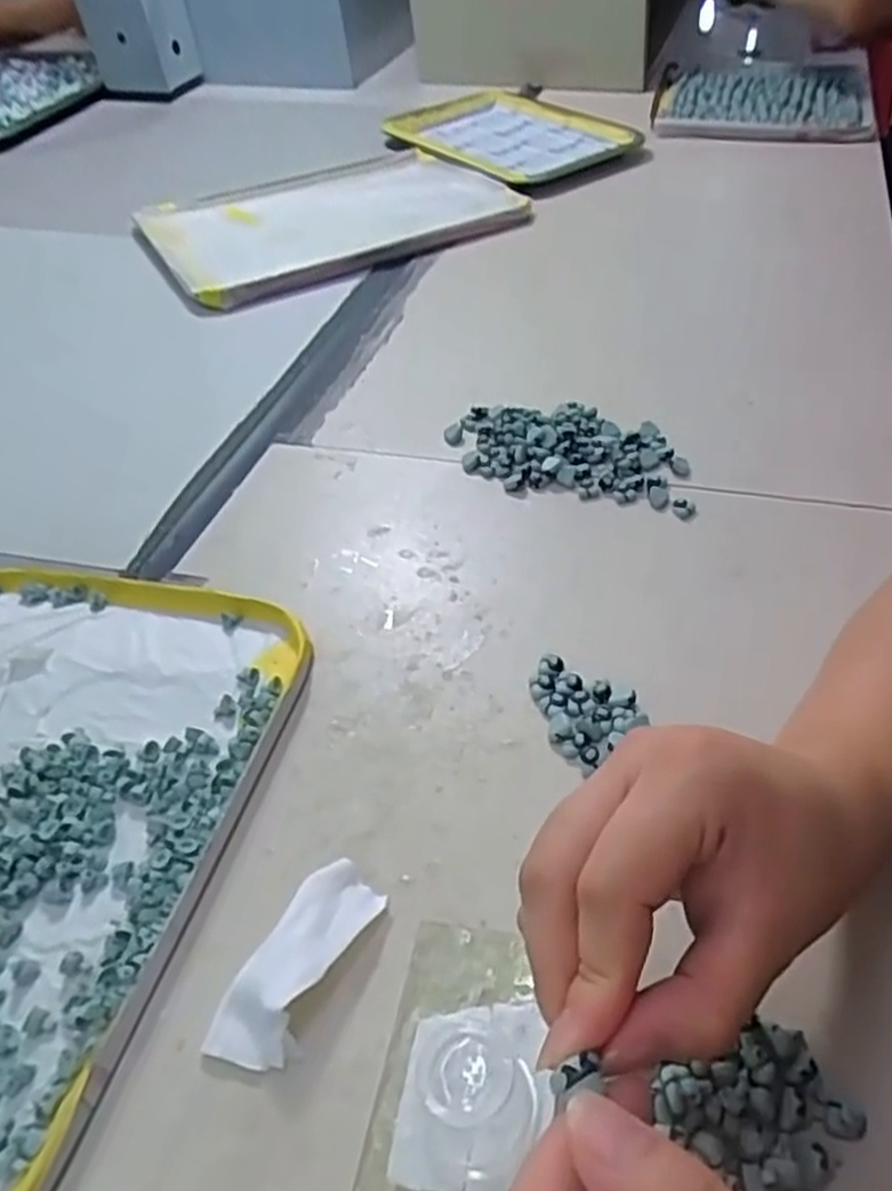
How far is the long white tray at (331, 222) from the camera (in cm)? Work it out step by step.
Opposite edges: (165, 269), (519, 193)
Real size ≈ 32.7 cm
Size in pixels = √((519 − 165)² + (269 − 193)²) = 362 px
Focal length ≈ 840 px
Depth = focal length × real size / size in pixels = 840 × 32.7 / 362 = 75.9 cm
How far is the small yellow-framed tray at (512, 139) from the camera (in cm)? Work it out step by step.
Opposite edges: (383, 123), (642, 143)
Real size ≈ 27.7 cm
Size in pixels = √((642 − 383)² + (143 − 123)²) = 260 px
Depth = focal length × real size / size in pixels = 840 × 27.7 / 260 = 89.5 cm
